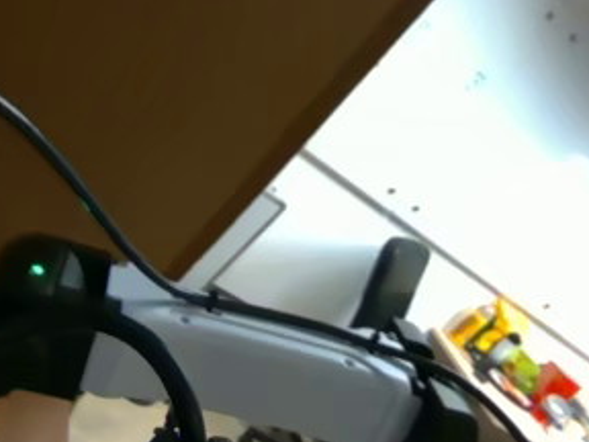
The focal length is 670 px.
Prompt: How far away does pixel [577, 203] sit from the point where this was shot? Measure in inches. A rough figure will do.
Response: 118 inches

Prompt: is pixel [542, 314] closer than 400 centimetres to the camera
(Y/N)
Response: Y

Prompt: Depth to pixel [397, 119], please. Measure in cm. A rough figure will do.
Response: 268 centimetres

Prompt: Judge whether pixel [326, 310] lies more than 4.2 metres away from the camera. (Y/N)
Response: N

